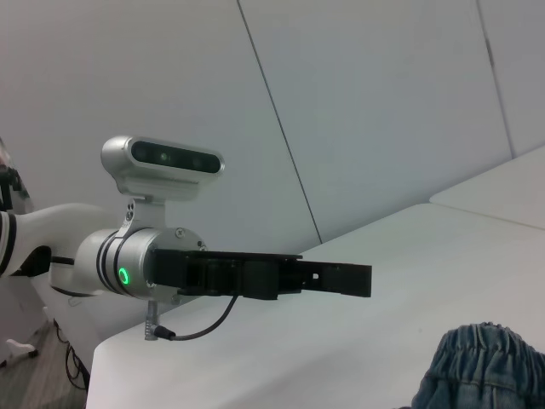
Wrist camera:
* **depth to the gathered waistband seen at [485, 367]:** 343 millimetres.
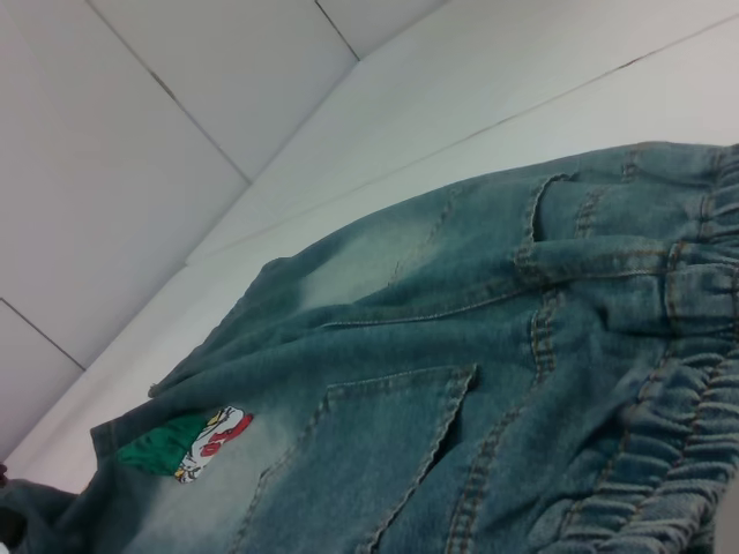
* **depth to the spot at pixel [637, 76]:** 485 millimetres.
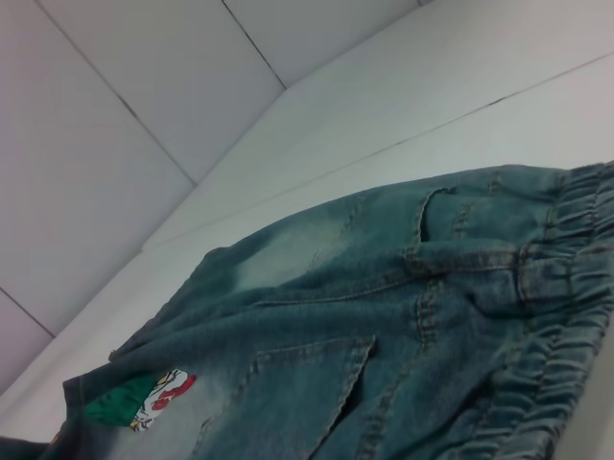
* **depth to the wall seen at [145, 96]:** 1114 millimetres.
